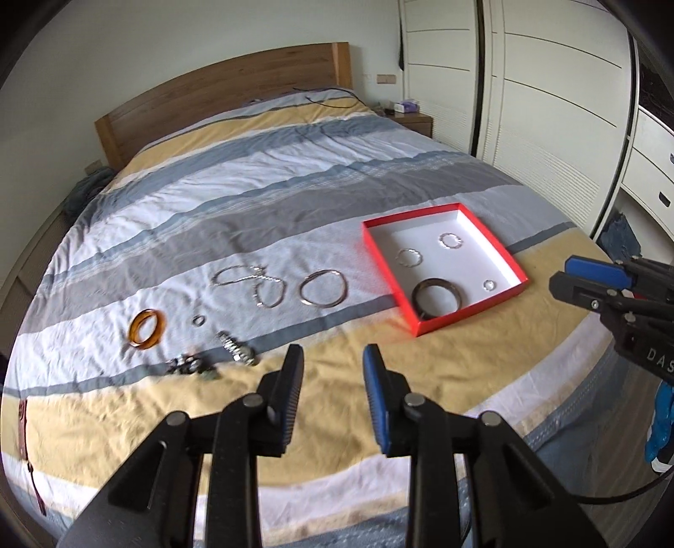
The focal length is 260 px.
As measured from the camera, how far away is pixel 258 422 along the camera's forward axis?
7.2cm

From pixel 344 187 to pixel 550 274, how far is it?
18.74 inches

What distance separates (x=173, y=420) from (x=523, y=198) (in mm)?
748

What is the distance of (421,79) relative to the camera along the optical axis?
1405mm

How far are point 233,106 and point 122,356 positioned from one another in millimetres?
1676

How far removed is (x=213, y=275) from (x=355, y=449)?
1.150 feet

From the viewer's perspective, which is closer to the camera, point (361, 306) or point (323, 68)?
point (361, 306)

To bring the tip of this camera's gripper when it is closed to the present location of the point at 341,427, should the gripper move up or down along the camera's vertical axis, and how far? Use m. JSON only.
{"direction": "down", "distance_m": 0.118}

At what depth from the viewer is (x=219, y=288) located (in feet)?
1.296

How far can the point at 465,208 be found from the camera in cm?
42.2

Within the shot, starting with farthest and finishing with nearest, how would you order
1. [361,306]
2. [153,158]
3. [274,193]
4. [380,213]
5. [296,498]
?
[153,158], [274,193], [380,213], [361,306], [296,498]

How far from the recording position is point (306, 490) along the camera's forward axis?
19.7cm

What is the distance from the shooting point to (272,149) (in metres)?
0.852

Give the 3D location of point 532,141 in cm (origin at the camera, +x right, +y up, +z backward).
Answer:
(101.4, 72.7, -87.3)

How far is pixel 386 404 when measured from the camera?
7.9 cm

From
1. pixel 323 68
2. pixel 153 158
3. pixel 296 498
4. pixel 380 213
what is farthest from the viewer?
pixel 323 68

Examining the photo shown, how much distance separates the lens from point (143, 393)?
0.890 ft

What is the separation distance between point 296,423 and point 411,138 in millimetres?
982

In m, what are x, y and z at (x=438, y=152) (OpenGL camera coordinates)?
(0.337, 0.422, -0.704)

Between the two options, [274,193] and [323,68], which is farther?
[323,68]

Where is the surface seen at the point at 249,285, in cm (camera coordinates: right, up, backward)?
(-13.4, -0.2, -39.6)

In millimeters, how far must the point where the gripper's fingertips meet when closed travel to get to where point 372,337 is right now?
199

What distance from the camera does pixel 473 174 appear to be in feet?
1.940

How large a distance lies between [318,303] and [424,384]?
0.593 ft

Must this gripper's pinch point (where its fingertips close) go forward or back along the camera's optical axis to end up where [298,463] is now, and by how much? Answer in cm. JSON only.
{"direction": "forward", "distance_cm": 8.9}

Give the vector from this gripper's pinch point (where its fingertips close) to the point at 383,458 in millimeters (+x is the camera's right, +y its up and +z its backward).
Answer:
(51, -141, -85)
